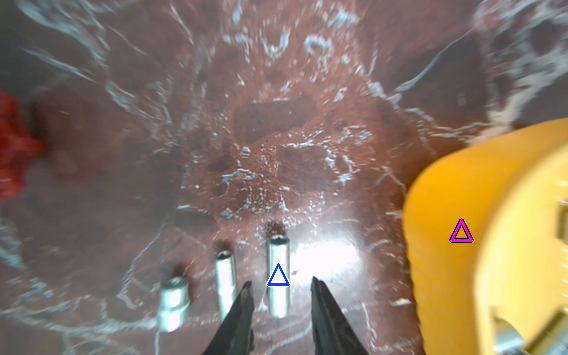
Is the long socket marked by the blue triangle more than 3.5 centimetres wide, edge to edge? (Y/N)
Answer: N
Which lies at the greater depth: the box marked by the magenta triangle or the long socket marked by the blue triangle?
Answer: the long socket
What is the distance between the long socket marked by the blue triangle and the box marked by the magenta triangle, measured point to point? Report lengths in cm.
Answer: 9.8 centimetres
